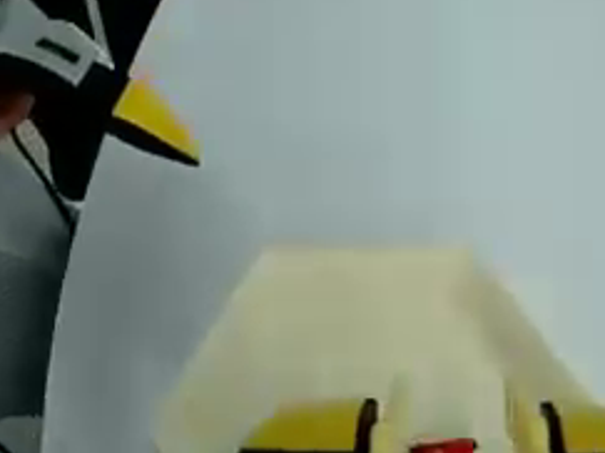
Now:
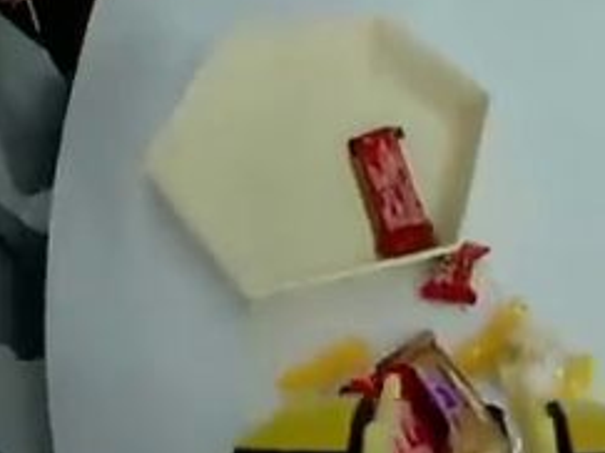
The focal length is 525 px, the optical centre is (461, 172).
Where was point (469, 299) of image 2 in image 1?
out of view
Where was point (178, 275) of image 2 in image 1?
out of view
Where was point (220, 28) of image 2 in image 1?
[261, 201]
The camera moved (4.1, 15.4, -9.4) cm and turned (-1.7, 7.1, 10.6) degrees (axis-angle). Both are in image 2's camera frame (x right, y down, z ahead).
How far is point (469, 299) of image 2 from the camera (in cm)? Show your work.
Same point in image 1: out of view, so can't triangulate
Estimated depth ≈ 28.9 cm
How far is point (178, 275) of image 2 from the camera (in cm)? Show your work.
Same point in image 1: out of view, so can't triangulate
Estimated depth ≈ 27.6 cm
